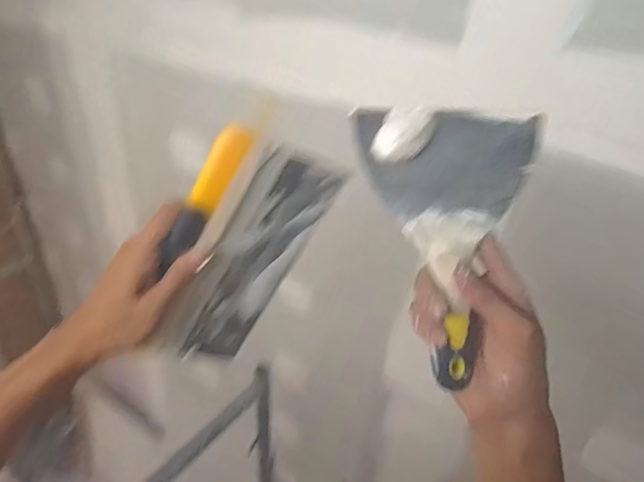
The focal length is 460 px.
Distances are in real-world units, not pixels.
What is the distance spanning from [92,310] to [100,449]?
7.221 ft

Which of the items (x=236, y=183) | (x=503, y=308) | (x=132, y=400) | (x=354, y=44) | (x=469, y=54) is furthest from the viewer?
(x=132, y=400)

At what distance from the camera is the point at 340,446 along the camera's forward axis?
158.3 centimetres

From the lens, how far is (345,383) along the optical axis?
1.61 meters

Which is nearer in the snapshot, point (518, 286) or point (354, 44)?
point (518, 286)

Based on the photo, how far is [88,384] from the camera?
2.22 m

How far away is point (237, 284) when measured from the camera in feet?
1.47

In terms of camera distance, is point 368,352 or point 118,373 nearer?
point 368,352

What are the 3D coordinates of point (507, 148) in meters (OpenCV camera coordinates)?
(0.142, -0.071, 0.355)

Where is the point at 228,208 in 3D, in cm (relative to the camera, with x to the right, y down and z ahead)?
(-7.9, -2.7, 39.2)

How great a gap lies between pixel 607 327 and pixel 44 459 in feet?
7.98

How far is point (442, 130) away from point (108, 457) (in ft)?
7.71

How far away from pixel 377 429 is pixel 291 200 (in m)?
1.32

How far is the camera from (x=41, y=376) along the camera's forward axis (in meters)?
0.38

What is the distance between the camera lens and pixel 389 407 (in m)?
1.52

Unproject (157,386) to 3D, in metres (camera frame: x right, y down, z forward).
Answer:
(-0.671, 0.593, 1.885)

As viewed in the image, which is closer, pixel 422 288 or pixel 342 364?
pixel 422 288

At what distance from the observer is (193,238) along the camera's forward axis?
399 millimetres

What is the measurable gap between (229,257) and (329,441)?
4.507ft

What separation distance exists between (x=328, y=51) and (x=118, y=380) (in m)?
1.77

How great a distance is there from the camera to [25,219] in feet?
6.69

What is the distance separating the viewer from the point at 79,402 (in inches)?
87.79

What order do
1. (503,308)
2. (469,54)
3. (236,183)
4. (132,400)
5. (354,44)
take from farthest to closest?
(132,400) → (354,44) → (469,54) → (236,183) → (503,308)
